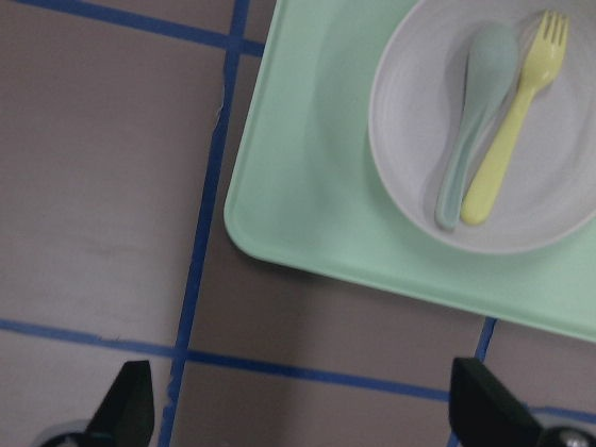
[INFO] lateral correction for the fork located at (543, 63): right
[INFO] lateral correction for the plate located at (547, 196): right
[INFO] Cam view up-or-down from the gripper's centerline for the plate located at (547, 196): up
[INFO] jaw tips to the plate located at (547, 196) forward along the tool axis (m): 0.234
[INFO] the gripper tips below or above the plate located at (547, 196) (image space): below
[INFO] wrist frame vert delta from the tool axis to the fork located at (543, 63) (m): up: 0.129
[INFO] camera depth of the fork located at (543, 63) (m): 0.340
